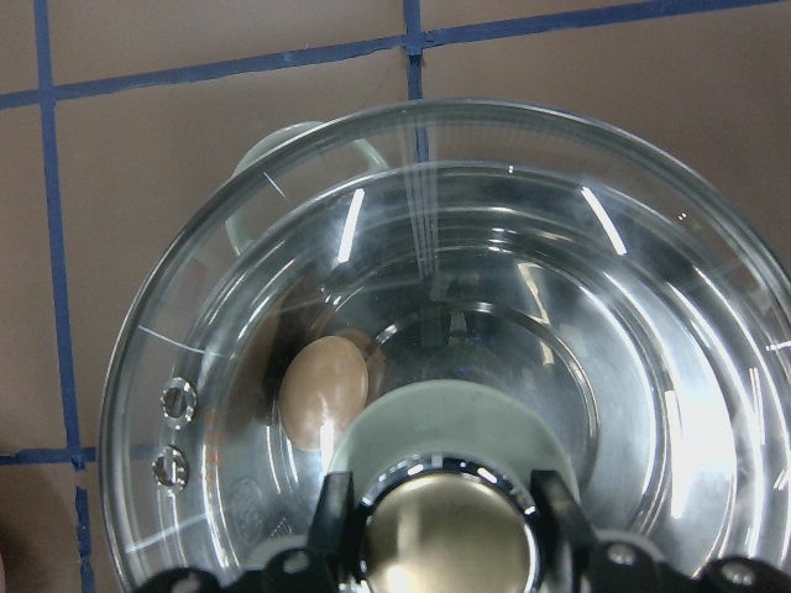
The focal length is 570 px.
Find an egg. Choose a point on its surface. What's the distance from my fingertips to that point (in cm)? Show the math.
Where the fingertips would meet: pixel (440, 503), depth ≈ 16.0 cm
Egg: pixel (325, 382), depth ≈ 27.6 cm
Forward = object depth − fingertip depth = 27.6 − 16.0 = 11.6 cm
Right of the fingertips ≈ -4.6 cm
Down from the fingertips ≈ -1.6 cm
Distance = √(forward² + right² + down²) = √(11.6² + (-4.6)² + (-1.6)²) = 12.6 cm
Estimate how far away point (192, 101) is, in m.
0.36
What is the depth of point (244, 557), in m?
0.24
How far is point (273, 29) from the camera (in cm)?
35.7
